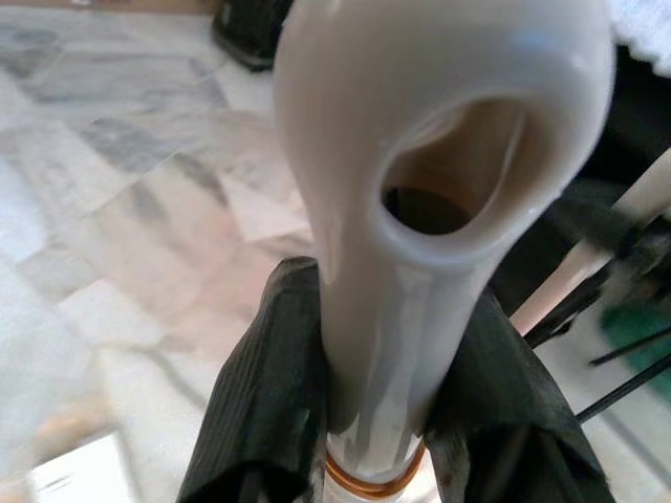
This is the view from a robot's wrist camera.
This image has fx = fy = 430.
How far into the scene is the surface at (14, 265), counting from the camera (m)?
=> about 0.821 m
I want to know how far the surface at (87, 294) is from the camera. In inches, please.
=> about 32.8 in
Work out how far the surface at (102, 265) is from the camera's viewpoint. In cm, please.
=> about 87.5 cm
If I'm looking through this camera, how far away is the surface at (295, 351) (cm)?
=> about 6.3 cm
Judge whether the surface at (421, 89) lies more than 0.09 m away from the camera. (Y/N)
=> N
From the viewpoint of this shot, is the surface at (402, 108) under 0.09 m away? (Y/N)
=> Y
